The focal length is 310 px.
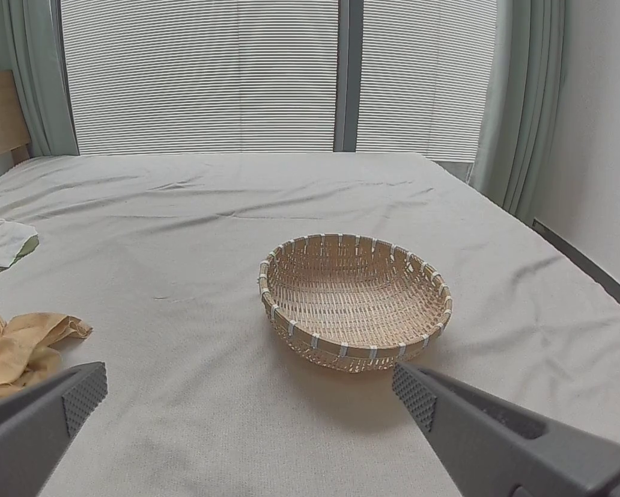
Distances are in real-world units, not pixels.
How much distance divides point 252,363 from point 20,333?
309 mm

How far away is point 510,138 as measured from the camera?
4.489 feet

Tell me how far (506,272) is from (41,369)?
79.8cm

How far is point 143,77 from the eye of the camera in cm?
118.6

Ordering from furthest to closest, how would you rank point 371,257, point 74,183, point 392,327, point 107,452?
point 74,183
point 371,257
point 392,327
point 107,452

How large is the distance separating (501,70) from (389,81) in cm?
54.6

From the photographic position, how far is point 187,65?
1.204m

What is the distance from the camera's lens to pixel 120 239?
62.3cm

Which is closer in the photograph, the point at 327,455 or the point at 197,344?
the point at 327,455

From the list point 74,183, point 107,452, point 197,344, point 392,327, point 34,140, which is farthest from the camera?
point 34,140

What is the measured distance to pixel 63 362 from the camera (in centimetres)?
34.1

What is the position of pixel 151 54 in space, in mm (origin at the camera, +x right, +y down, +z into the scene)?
(-707, -893, 1142)

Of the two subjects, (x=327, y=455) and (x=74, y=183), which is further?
(x=74, y=183)

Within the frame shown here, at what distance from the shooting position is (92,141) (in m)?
1.271

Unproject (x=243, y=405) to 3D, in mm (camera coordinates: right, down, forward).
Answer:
(-72, 185, 343)

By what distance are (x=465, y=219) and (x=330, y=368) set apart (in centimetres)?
62.7

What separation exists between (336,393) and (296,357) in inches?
2.83

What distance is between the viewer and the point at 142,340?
0.406 m

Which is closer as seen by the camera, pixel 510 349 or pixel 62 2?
pixel 510 349

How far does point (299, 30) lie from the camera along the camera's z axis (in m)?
1.220

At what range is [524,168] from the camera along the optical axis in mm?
1425

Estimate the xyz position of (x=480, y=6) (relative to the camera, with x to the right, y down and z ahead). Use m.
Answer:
(0.861, -1.082, 1.144)

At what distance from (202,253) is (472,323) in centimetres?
50.5
